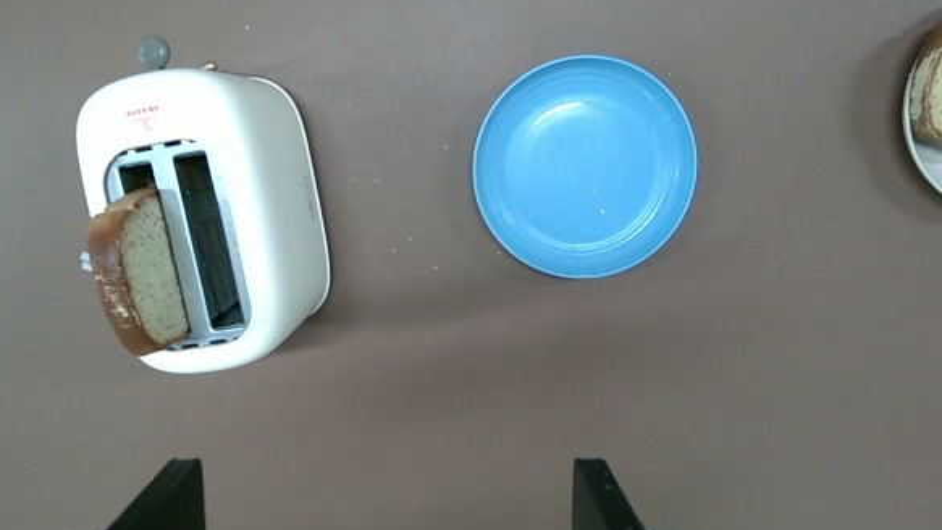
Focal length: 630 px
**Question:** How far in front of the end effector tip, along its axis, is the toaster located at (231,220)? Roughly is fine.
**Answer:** About 0.29 m

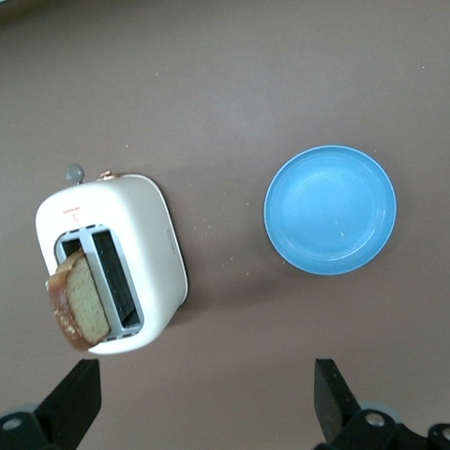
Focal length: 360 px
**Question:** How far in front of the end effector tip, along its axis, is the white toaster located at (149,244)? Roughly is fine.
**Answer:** About 0.31 m

